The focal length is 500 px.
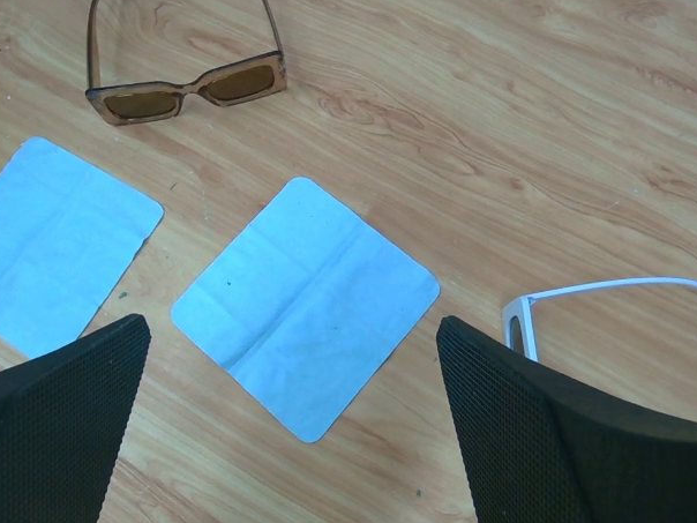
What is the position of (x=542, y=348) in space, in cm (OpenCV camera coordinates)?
(12.6, 5.6, 33.3)

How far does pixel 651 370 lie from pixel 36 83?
19.73 inches

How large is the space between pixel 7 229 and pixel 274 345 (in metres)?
0.220

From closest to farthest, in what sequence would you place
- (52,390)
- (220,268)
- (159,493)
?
1. (52,390)
2. (159,493)
3. (220,268)

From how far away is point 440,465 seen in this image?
12.20 inches

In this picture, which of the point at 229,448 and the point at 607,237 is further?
the point at 607,237

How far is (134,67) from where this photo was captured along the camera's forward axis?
1.289 feet

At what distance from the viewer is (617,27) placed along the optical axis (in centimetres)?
40.9

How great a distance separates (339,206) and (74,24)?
0.283m

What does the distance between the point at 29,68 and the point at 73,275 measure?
190 millimetres

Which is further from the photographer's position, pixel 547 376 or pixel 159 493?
pixel 159 493

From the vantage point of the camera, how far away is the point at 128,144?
37.1cm

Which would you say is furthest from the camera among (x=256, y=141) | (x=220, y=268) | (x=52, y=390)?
(x=256, y=141)

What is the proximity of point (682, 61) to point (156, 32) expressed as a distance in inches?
16.49

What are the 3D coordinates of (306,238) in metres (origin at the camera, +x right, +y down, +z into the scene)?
(-0.031, -0.016, 0.351)

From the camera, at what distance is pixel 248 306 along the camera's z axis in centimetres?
33.6

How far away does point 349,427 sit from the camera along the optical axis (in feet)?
1.034

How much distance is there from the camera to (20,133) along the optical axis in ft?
1.223

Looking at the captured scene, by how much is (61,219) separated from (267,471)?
234 millimetres

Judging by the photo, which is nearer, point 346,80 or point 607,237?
point 607,237

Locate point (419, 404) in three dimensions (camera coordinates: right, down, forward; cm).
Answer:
(4.4, 9.1, 32.0)

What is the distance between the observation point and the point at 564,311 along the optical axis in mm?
340

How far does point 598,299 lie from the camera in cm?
34.3
